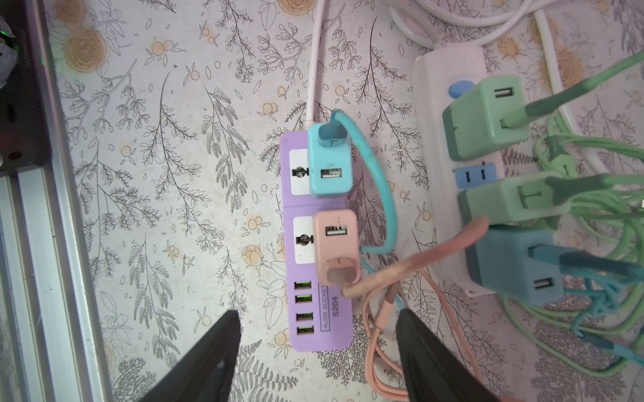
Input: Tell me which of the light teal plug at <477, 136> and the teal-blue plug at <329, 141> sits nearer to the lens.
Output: The teal-blue plug.
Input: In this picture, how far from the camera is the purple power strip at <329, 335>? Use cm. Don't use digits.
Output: Seventeen centimetres.
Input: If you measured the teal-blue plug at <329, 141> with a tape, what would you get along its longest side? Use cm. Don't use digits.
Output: Four centimetres.
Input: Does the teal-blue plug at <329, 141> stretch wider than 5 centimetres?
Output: No.
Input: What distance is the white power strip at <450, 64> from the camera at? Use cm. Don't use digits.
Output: Nineteen centimetres.
